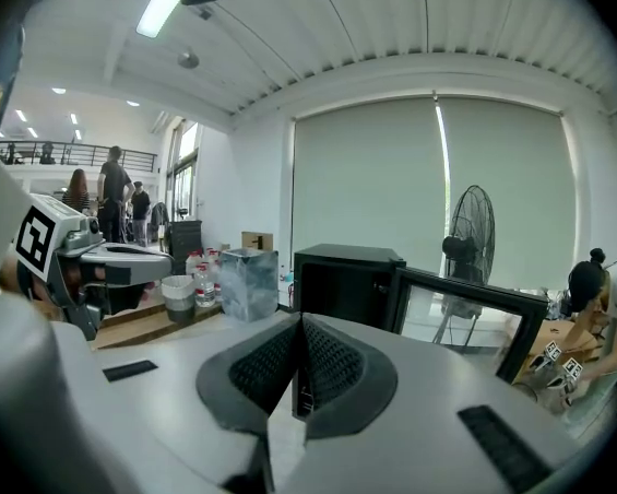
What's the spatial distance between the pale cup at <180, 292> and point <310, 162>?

2.06 meters.

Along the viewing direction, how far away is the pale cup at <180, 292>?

1.40 meters.

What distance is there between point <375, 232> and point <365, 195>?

0.40 meters.

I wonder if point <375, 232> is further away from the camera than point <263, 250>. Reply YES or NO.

NO.

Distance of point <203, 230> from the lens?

2.94 meters.

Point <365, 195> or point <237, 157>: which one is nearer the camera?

Point <365, 195>.

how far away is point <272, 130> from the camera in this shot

1.85 meters.

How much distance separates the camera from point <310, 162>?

1.88 meters.

